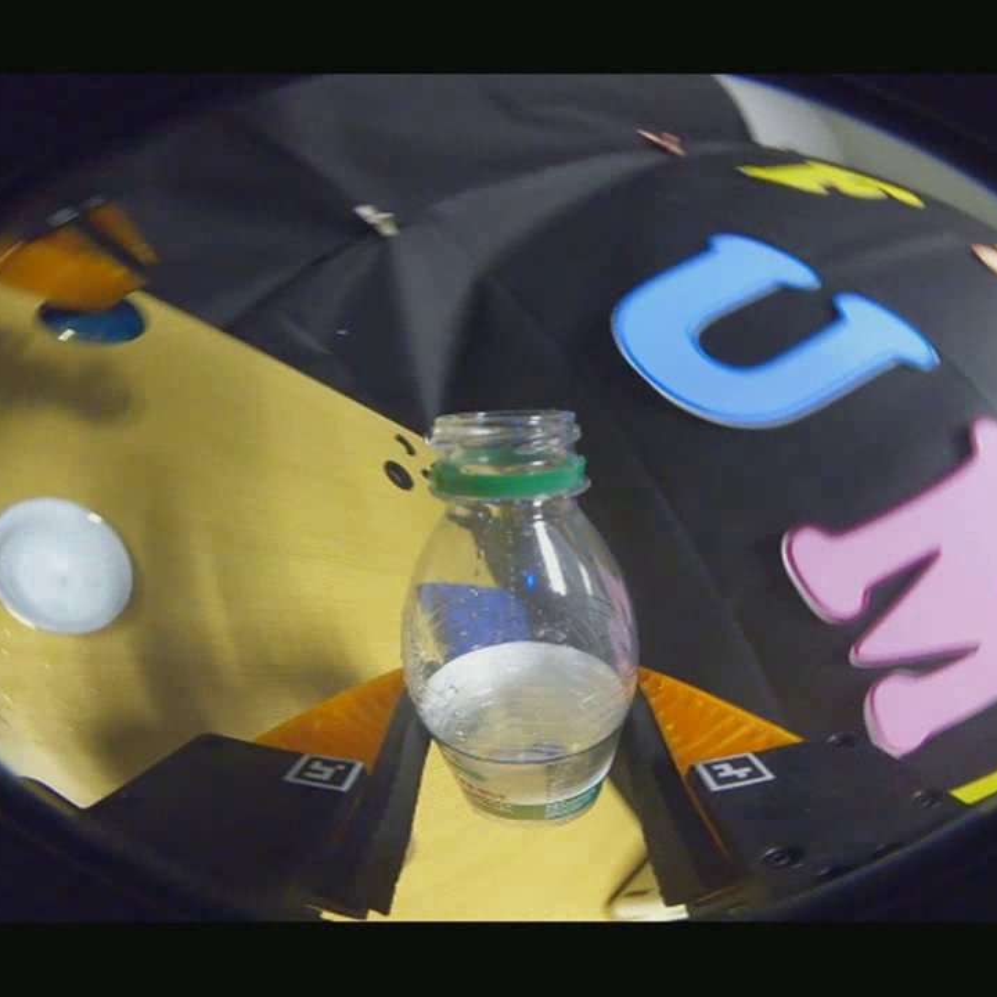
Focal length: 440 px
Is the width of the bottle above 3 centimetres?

Yes

